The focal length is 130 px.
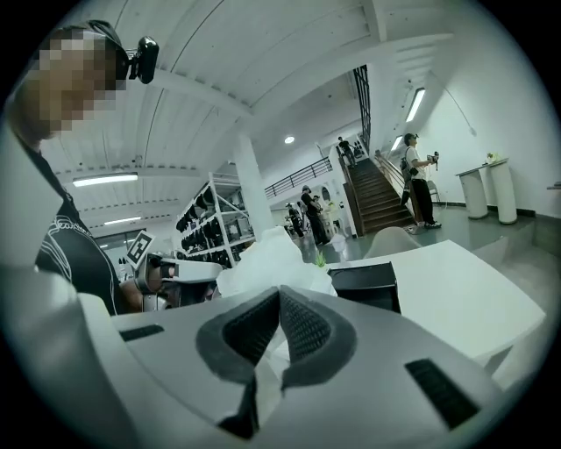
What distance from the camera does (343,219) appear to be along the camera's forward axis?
3.248m

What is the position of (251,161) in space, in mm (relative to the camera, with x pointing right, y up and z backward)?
(-459, 926, -1893)

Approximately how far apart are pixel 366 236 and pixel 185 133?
4009 millimetres

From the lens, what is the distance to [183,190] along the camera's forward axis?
3.280 metres

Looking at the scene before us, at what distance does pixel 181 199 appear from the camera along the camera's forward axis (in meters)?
3.761

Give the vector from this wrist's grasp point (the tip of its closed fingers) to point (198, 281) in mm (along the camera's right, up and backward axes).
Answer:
(-115, -35, -60)

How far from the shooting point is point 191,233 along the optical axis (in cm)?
213.0

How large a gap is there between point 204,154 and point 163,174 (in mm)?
953

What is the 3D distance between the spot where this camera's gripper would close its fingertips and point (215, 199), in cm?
164.3

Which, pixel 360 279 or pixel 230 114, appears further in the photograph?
pixel 230 114

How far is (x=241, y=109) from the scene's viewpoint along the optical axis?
144.0cm

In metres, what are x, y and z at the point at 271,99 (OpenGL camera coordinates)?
(-0.133, 1.667, -1.408)

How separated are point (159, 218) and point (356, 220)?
678.2 cm

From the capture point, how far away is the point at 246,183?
72.83 inches

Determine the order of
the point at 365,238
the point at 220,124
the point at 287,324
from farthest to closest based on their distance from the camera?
the point at 365,238, the point at 220,124, the point at 287,324

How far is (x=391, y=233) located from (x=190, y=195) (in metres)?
4.729

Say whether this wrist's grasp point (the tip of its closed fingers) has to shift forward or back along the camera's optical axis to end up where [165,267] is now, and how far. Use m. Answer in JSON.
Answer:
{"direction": "forward", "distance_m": 0.058}

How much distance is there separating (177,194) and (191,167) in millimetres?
1435

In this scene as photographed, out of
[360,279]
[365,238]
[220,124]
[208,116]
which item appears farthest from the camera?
[365,238]

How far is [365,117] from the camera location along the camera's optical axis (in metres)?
3.114

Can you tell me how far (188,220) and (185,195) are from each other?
2.141 meters

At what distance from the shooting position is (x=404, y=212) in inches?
96.62

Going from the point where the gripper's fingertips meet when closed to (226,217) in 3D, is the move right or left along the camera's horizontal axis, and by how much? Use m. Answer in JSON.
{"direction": "left", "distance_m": 0.794}

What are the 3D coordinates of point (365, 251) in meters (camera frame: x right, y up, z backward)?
(1.464, -0.506, -2.052)

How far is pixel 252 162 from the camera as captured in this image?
1.912 metres

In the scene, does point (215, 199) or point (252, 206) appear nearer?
point (215, 199)

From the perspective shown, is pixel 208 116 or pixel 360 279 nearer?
pixel 360 279
